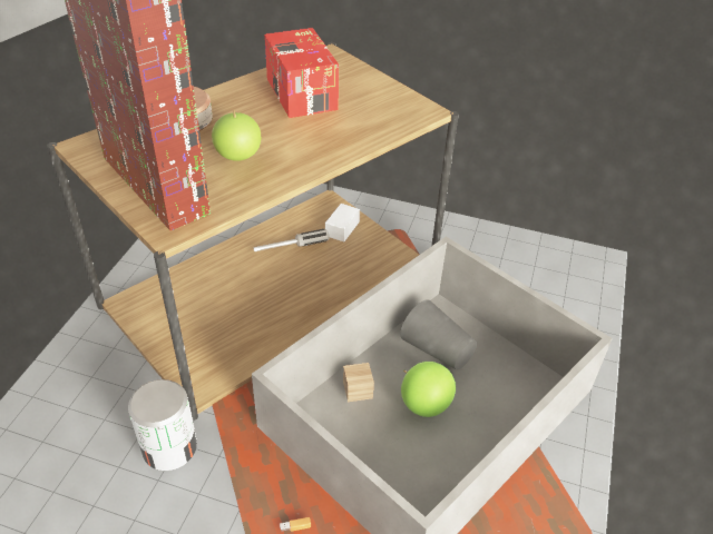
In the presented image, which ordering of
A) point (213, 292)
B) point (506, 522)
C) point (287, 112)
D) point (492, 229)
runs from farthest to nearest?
point (492, 229), point (213, 292), point (287, 112), point (506, 522)

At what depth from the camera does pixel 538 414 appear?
0.904 m

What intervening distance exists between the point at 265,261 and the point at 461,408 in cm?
43.3

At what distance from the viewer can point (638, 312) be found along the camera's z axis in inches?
94.50

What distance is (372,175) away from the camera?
114.83 inches

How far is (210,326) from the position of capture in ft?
3.745

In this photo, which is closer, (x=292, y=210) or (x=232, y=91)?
(x=232, y=91)

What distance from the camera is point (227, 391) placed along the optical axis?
3.450 ft

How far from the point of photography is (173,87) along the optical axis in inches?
28.95

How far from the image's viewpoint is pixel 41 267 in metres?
2.464

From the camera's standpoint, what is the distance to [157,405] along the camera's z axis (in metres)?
0.909

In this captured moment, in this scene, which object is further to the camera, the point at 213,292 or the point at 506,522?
the point at 213,292

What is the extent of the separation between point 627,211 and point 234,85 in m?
2.106

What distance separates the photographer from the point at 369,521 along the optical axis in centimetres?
89.2

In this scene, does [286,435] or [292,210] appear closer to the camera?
[286,435]

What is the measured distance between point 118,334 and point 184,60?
1.827 feet

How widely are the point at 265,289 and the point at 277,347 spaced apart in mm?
130

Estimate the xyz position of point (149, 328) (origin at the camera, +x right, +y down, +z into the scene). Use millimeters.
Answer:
(-327, 98, 1134)

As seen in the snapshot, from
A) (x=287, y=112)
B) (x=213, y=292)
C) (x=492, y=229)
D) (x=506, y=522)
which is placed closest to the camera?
(x=506, y=522)

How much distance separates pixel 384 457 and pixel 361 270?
1.204ft

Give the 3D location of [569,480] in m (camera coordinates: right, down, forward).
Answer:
(0.290, 0.290, 0.974)

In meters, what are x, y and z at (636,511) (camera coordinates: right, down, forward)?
(0.731, 0.638, 1.873)

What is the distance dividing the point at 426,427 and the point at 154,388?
380 mm
